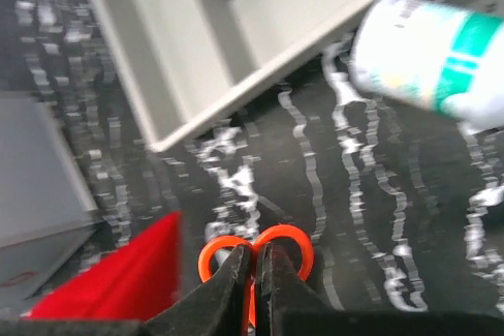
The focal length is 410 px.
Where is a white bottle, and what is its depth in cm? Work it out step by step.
Pixel: (482, 69)
Opposite edges: (469, 125), (494, 17)
Span in the image = √((494 − 469)² + (125 − 17)²) = 111 px
Physical span ≈ 4.3 cm
Depth = focal length × physical span ÷ span in the image = 410 × 4.3 ÷ 111 = 15.9 cm
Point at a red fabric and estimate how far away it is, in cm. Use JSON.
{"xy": [134, 283], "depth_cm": 24.3}
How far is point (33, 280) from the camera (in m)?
0.47
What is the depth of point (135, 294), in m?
0.24
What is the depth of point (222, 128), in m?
0.30
